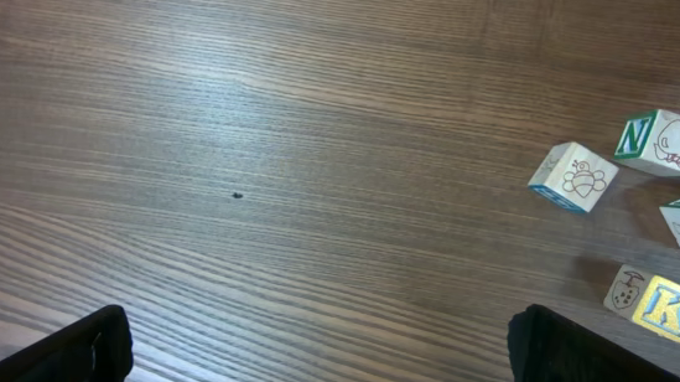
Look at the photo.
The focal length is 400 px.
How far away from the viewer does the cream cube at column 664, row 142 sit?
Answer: 22.0 cm
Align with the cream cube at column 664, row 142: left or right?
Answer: right
